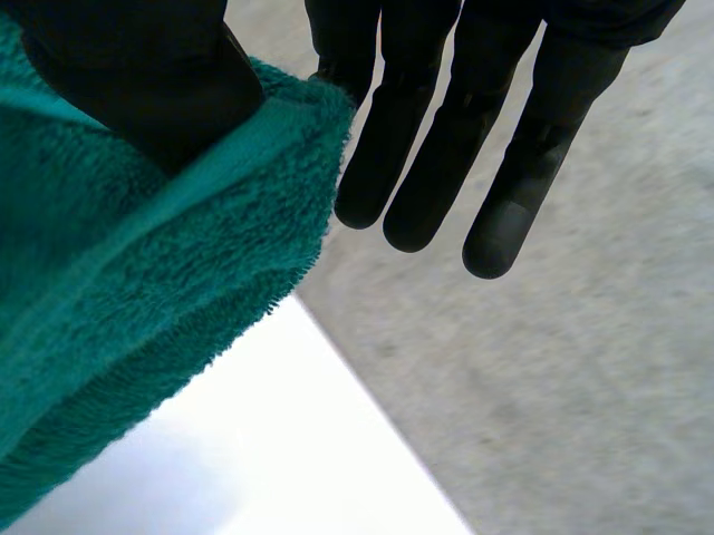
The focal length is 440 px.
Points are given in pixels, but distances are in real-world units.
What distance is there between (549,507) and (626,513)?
0.321ft

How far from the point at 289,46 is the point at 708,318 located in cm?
77.5

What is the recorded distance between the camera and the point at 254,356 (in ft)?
1.807

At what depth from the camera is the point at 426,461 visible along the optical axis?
2.293 ft

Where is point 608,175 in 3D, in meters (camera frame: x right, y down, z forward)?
(0.357, -0.124, 0.610)

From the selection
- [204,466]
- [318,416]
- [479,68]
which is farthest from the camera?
[318,416]

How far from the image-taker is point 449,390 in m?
0.687

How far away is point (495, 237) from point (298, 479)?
1.372 feet

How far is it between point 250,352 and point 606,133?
0.568 metres

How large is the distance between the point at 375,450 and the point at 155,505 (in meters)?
0.353

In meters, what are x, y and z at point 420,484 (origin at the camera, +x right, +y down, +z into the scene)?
(0.099, 0.327, 0.648)

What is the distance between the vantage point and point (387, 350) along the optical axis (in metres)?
0.722

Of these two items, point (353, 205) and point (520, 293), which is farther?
point (520, 293)

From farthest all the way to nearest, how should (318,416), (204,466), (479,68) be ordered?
(318,416), (204,466), (479,68)

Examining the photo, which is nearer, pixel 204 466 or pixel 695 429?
pixel 204 466

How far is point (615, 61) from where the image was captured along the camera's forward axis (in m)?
0.100

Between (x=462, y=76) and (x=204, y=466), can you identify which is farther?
(x=204, y=466)

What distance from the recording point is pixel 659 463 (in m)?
0.587

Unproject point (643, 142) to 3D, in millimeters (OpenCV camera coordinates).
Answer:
(396, -167, 595)

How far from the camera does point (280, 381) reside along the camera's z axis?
555 millimetres

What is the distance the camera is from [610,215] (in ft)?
1.996

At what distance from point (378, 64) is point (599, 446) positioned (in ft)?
2.207

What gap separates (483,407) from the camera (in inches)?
26.31
